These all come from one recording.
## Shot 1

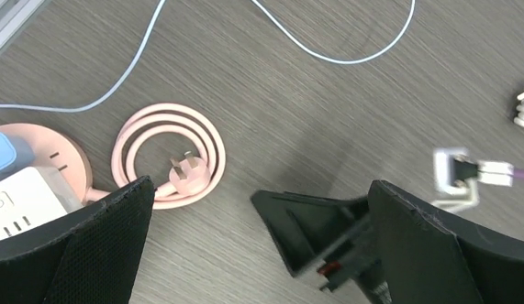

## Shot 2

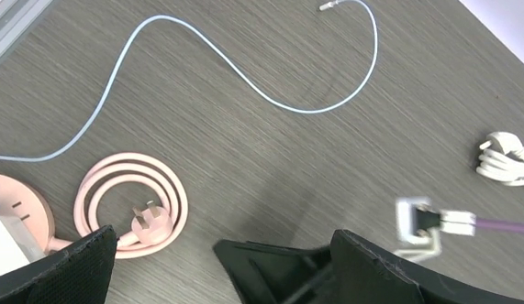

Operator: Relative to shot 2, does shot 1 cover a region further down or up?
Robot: Down.
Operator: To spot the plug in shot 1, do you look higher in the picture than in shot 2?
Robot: Yes.
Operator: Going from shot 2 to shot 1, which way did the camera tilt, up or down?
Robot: Down.
